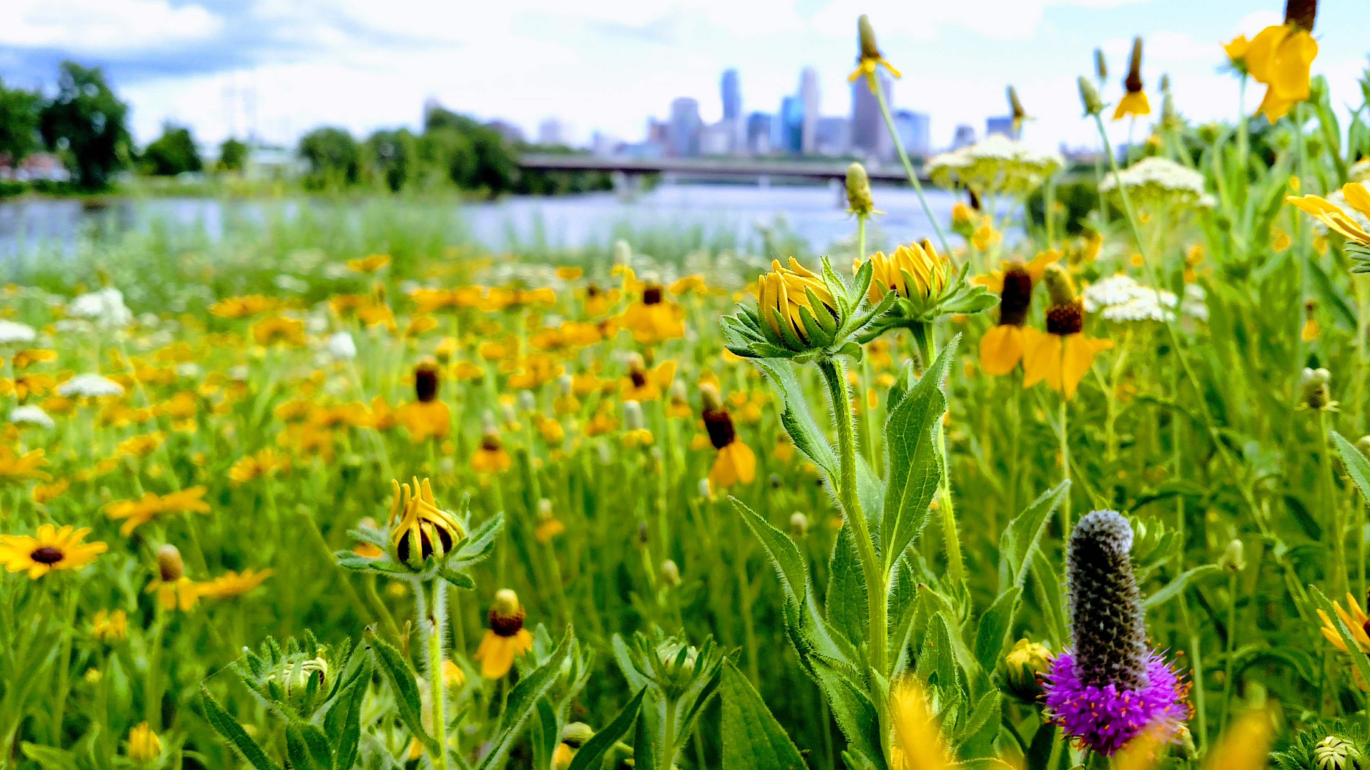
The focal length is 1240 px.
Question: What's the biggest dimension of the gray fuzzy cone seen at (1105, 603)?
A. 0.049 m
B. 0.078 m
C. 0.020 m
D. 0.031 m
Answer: D.

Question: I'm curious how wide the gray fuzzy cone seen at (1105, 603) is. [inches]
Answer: 0.5 in.

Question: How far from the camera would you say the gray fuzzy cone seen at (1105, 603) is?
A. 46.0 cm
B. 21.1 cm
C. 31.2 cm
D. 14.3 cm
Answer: B.

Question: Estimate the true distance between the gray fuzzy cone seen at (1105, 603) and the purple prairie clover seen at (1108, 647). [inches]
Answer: 0.3 in.

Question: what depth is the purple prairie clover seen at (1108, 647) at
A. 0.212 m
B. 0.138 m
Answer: A.

